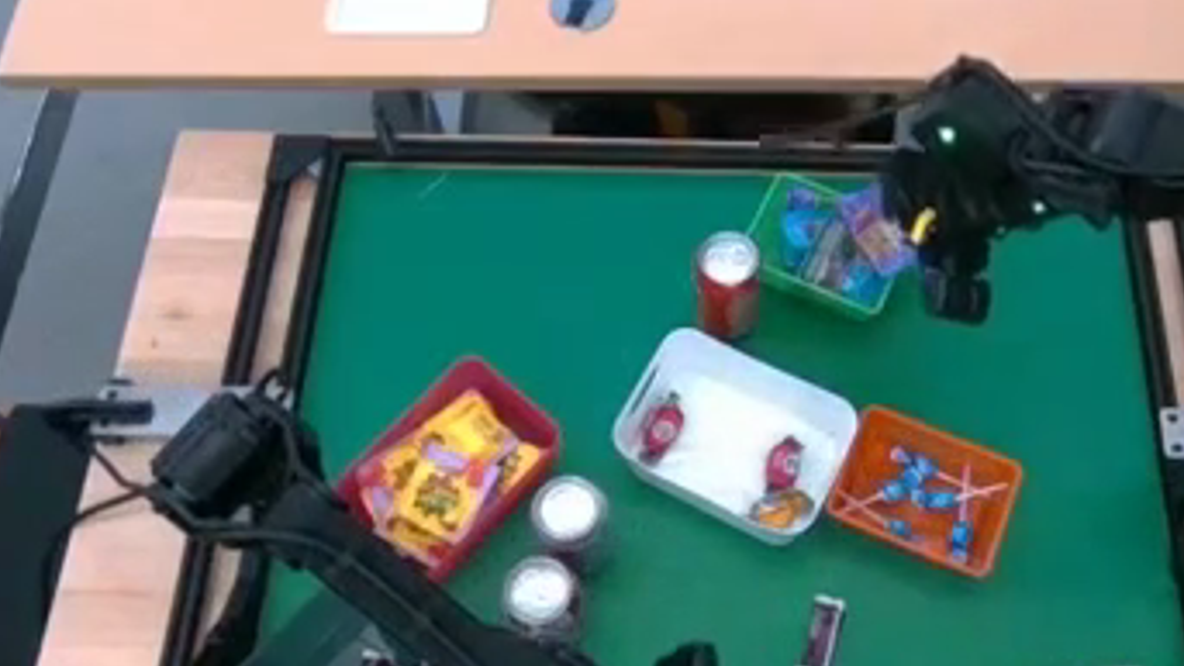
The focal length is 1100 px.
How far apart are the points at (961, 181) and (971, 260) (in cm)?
7.1
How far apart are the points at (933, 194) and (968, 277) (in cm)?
7.5
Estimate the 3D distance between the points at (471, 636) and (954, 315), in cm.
42.2
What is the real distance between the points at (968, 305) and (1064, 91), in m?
0.18
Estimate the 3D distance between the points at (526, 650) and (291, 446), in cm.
19.2
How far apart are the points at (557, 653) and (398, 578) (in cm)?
11.3
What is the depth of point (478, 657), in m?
0.68
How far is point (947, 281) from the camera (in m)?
0.84
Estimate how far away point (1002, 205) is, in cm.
78.2
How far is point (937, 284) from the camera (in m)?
0.84
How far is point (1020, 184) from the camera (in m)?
0.76
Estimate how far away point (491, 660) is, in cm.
67.7
